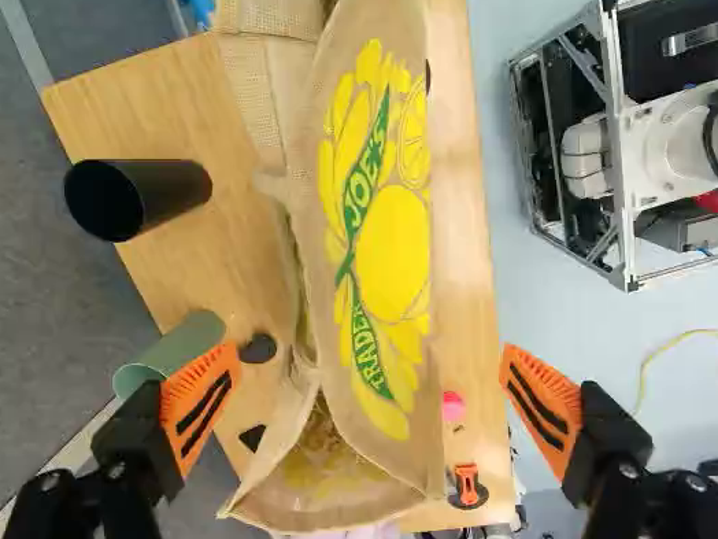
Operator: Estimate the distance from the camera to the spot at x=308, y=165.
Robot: The camera is 0.215 m from the spot at x=308, y=165.
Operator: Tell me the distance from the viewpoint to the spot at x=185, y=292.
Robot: It's roughly 0.575 m from the lens.
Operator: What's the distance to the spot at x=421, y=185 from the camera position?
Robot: I'd say 0.417 m.
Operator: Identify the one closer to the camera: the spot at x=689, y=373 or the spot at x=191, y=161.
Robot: The spot at x=191, y=161 is closer.
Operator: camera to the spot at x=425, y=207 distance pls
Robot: About 0.431 m.
